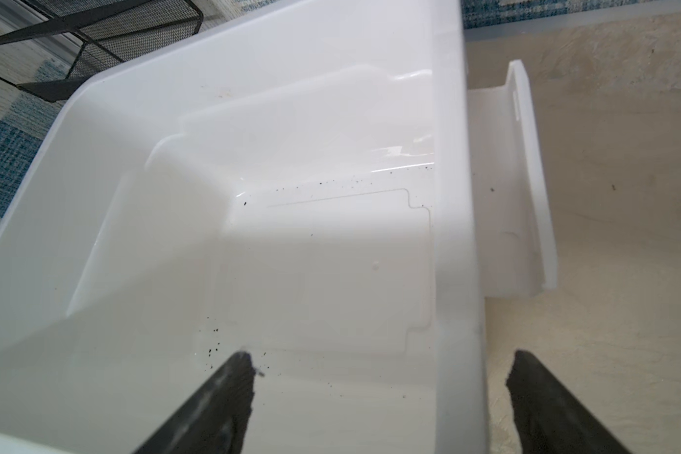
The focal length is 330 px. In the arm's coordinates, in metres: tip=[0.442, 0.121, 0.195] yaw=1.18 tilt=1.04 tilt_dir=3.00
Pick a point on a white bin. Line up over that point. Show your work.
White bin: at (451, 100)
Going straight down, the gripper lands at: (472, 383)
Offset right in the image ≈ 0.031 m (measured in the arm's xy plane; from this camera angle, the point appears left of the landing spot)
Offset up in the image ≈ 0.087 m
Image right, in the arm's axes = (cos(yaw), sin(yaw)) = (cos(1.18), sin(1.18)) = (0.381, 0.925)
Image up, in the arm's axes = (-sin(yaw), cos(yaw)) = (-0.925, 0.381)
Move = offset right × image right + offset up × image up = 0.031 × (0.381, 0.925) + 0.087 × (-0.925, 0.381) = (-0.069, 0.062) m
Target = tip + move = (0.442, 0.121) + (-0.069, 0.062) = (0.373, 0.183) m
Distance to move = √((-0.069)² + 0.062²) = 0.093 m
Already lined up (within 0.02 m)? 0.093 ≥ 0.02, so no
